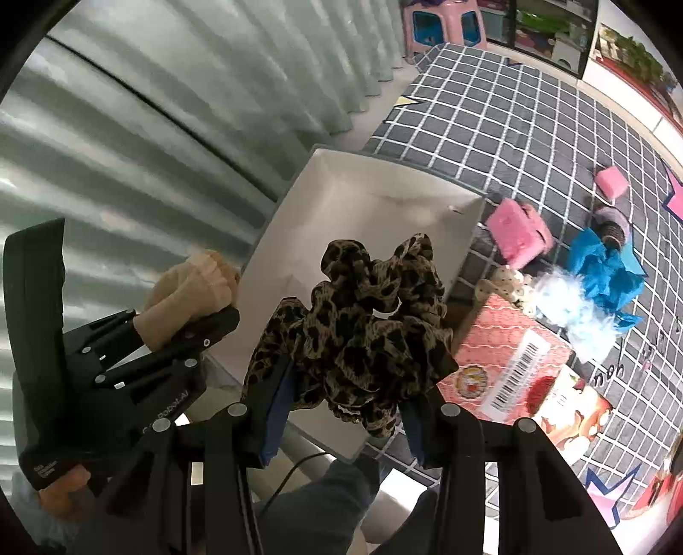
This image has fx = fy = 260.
When you look at this photo, can you tell me which of the two, pixel (x=424, y=241) or pixel (x=237, y=362), is positioned farther away from the camera that took it?

pixel (x=237, y=362)

Where in the image do you see the grey grid-patterned mat, and how far from the camera (in centimetres)? It may not be in the frame, in which case answer N/A.

(x=534, y=120), 27.9 centimeters

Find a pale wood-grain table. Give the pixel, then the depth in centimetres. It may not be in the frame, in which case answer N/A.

N/A

Okay, the leopard-print scrunchie versus pixel (x=498, y=414): which one's closer to the camera? It may not be in the frame, in which case answer N/A.

leopard-print scrunchie

